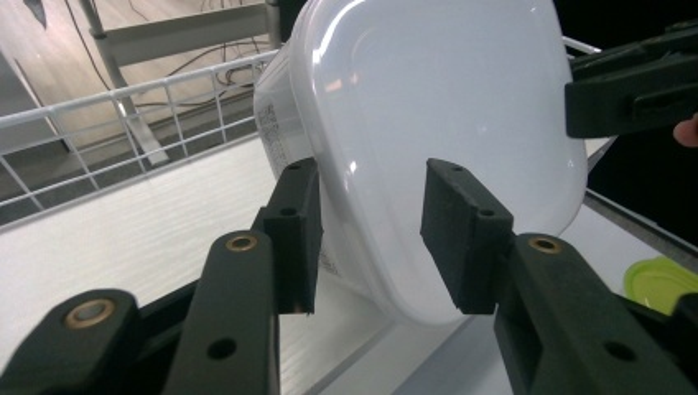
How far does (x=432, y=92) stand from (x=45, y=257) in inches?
7.89

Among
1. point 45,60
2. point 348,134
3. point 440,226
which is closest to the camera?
point 440,226

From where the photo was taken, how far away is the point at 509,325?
7.8cm

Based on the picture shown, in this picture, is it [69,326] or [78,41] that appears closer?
[69,326]

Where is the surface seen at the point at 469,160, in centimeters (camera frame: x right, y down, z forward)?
(6.1, -1.9, 18.1)

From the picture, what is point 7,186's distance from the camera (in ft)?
4.06

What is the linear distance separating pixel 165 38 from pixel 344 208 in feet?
5.16

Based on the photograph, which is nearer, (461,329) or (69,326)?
(69,326)

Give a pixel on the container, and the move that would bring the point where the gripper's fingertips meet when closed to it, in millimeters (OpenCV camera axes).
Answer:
(428, 140), offset (28, -29, 58)

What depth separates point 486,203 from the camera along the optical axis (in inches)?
3.39

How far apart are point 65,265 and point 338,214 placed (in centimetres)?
13.5

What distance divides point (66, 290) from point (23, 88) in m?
1.47

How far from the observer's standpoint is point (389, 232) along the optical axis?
0.475 feet

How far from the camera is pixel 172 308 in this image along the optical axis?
0.07 metres

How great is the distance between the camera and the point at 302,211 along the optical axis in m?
0.08

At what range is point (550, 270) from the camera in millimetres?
68

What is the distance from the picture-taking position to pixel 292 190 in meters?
0.10

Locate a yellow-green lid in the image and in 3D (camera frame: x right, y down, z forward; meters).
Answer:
(657, 285), at (0.307, 0.087, 0.352)

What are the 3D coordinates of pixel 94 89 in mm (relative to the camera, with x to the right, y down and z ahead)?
(-1240, -527, 1726)
